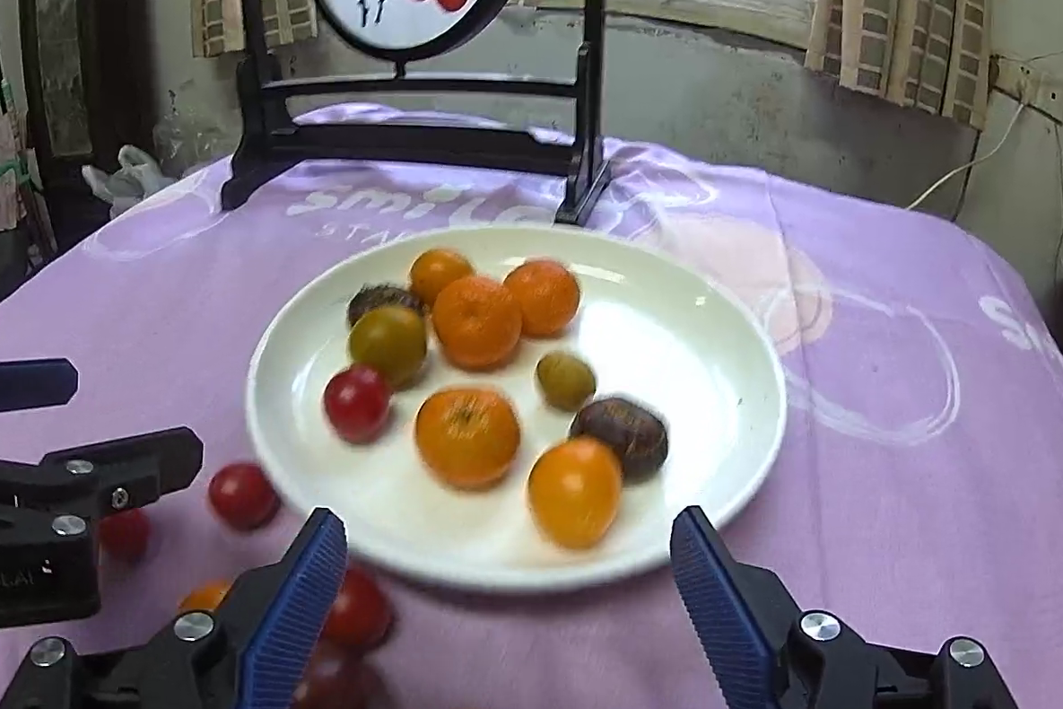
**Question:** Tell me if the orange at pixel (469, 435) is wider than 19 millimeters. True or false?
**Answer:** True.

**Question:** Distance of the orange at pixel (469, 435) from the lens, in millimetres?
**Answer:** 210

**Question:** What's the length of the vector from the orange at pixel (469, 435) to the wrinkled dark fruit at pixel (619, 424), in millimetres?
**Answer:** 61

